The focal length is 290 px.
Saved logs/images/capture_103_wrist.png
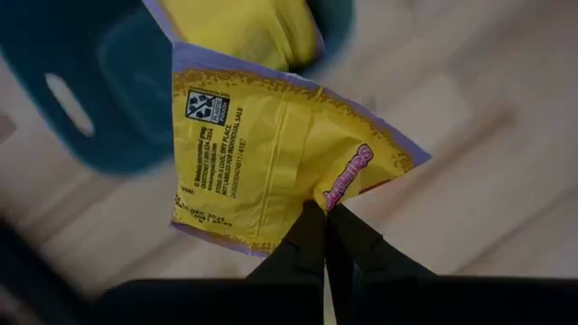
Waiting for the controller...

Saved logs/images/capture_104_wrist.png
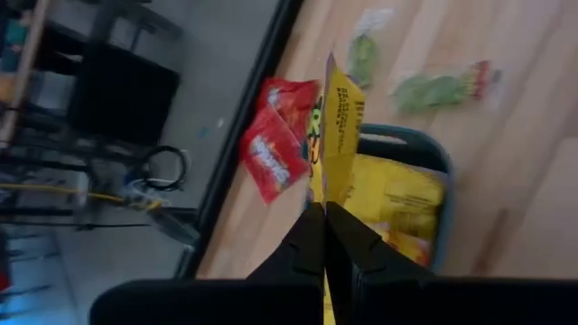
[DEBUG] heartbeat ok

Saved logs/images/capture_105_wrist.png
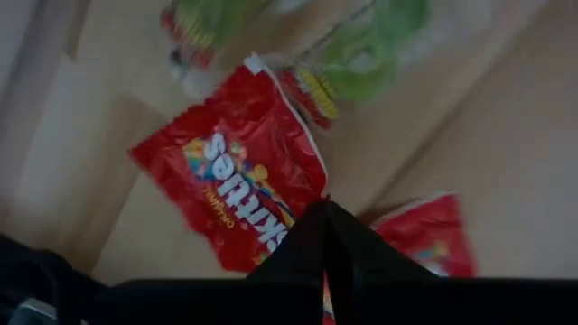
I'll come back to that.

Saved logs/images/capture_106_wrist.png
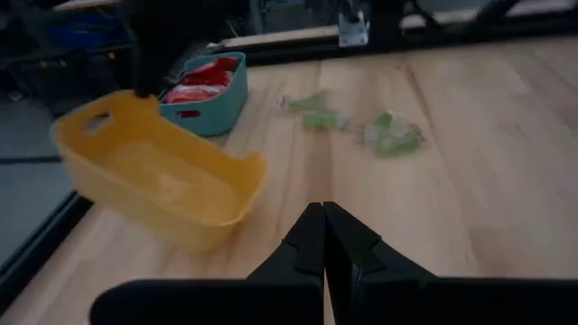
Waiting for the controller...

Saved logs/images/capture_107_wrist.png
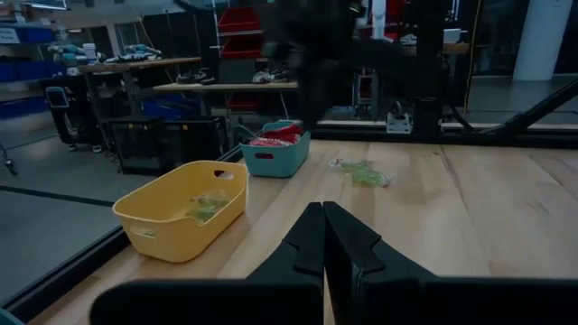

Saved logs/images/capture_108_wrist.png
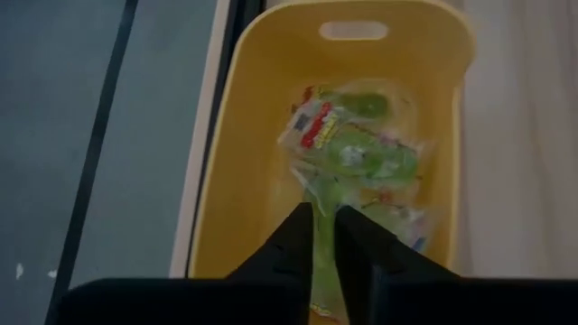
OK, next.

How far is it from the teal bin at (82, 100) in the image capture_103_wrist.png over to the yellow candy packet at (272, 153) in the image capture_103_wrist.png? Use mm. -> 168 millimetres
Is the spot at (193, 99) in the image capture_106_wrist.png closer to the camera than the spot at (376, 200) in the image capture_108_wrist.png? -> no
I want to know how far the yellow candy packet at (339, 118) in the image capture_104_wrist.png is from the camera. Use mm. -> 106 millimetres
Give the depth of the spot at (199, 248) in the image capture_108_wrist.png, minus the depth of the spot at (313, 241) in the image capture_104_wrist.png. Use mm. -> 45 millimetres
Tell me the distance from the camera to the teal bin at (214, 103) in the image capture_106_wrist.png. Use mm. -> 369 millimetres
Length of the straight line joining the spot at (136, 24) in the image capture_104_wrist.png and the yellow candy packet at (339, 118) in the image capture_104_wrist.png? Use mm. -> 2885 millimetres
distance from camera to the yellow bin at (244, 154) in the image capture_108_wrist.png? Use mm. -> 147 millimetres
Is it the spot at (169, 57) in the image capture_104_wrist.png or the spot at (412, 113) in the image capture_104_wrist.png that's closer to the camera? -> the spot at (412, 113) in the image capture_104_wrist.png
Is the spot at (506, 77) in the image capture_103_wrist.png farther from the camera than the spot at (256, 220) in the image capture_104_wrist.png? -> no
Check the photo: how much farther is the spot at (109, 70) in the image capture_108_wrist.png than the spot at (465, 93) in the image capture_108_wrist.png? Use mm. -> 995 millimetres
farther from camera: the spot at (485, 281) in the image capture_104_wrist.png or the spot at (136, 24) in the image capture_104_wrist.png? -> the spot at (136, 24) in the image capture_104_wrist.png
